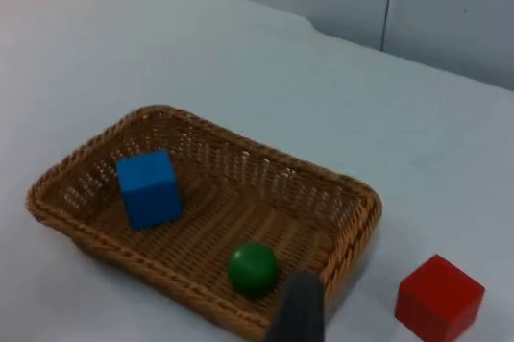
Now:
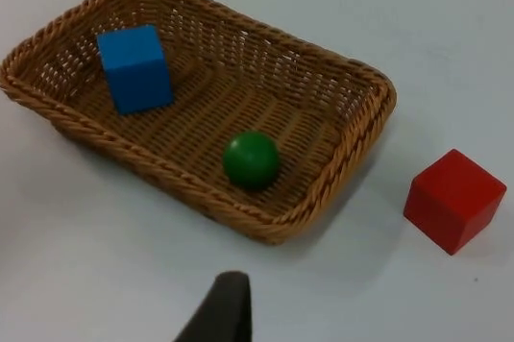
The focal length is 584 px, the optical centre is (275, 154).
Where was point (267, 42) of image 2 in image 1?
[266, 161]
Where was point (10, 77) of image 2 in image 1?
[37, 201]
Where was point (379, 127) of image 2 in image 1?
[368, 235]
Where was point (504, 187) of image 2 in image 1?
[483, 289]
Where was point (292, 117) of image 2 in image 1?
[290, 227]
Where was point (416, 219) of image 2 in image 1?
[405, 320]
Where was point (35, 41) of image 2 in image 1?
[60, 168]
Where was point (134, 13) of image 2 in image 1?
[147, 138]
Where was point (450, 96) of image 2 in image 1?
[433, 203]
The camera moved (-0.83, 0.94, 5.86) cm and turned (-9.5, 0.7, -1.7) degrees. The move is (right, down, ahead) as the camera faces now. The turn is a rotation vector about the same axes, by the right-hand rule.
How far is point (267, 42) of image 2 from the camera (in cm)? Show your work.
In image 1: (266, 161)
Lens distortion: small
Without the rotation = (266, 161) rotated by (9.5, -0.7, 1.7) degrees = (260, 63)
Disparity in y = 63 - 42 = 21 px
Pixels from centre = 63 - 154 = -91 px
Depth = (focal length * move down - pixels from centre * move ahead) / disparity = (584 * 0.94 - (-91) * 5.86) / 21 = (548.96 - (-533.26)) / 21 = 1082.22 / 21 = 51.5 cm
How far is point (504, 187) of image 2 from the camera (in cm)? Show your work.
In image 1: (483, 289)
Lens distortion: small
Without the rotation = (483, 289) rotated by (9.5, -0.7, 1.7) degrees = (467, 195)
Disparity in x = 467 - 504 = -37 px
Pixels from centre = 467 - 275 = 192 px
Depth = (focal length * move right - pixels from centre * move ahead) / disparity = (584 * (-0.83) - 192 * 5.86) / (-37) = (-484.72 - 1125.12) / (-37) = -1609.84 / (-37) = 43.5 cm
